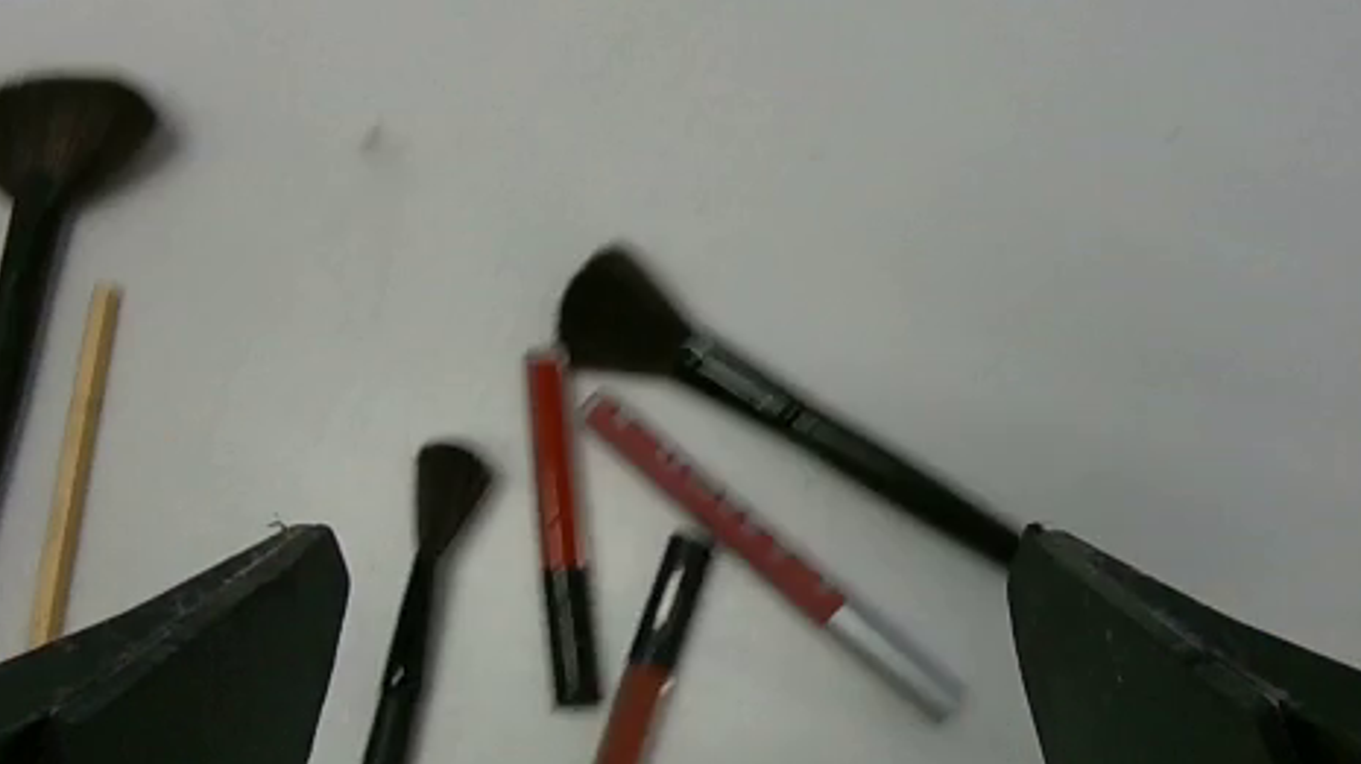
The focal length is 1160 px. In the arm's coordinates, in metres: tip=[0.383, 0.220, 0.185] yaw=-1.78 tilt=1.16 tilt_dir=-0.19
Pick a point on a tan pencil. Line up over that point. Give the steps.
Tan pencil: at (103, 314)
Spot straight below the gripper: (723, 660)
Gap right in the image: about -0.193 m
Gap up in the image: about 0.107 m
Image right, in the arm's axes = (cos(yaw), sin(yaw)) = (cos(-1.78), sin(-1.78)) = (-0.208, -0.978)
Image up, in the arm's axes = (-sin(yaw), cos(yaw)) = (0.978, -0.208)
Move = gap right * image right + gap up * image up = -0.193 * (-0.208, -0.978) + 0.107 * (0.978, -0.208) = (0.145, 0.166) m
New position = tip + move = (0.383, 0.220) + (0.145, 0.166) = (0.528, 0.386) m
Distance to move = sqrt(0.145^2 + 0.166^2) = 0.220 m
Already lined up (within 0.02 m)? 0.220 >= 0.02, so no
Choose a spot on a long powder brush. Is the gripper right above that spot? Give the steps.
Long powder brush: at (455, 481)
Spot straight below the gripper: (723, 660)
Gap right in the image: about -0.075 m
Gap up in the image: about 0.049 m
Image right, in the arm's axes = (cos(yaw), sin(yaw)) = (cos(-1.78), sin(-1.78)) = (-0.208, -0.978)
Image up, in the arm's axes = (-sin(yaw), cos(yaw)) = (0.978, -0.208)
Move = gap right * image right + gap up * image up = -0.075 * (-0.208, -0.978) + 0.049 * (0.978, -0.208) = (0.064, 0.063) m
New position = tip + move = (0.383, 0.220) + (0.064, 0.063) = (0.447, 0.283) m
Distance to move = sqrt(0.064^2 + 0.063^2) = 0.090 m
Lined up (within 0.02 m)? 0.090 >= 0.02, so no
